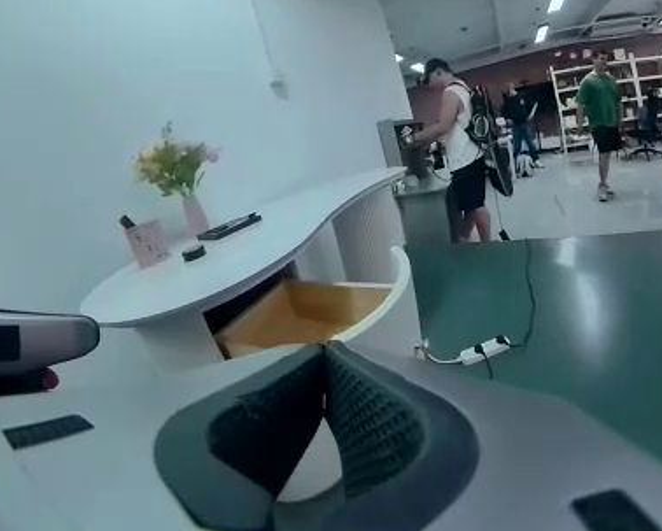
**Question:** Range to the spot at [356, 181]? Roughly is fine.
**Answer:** 105 cm

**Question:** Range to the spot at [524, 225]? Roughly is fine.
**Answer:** 246 cm

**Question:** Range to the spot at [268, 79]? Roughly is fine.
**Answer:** 108 cm

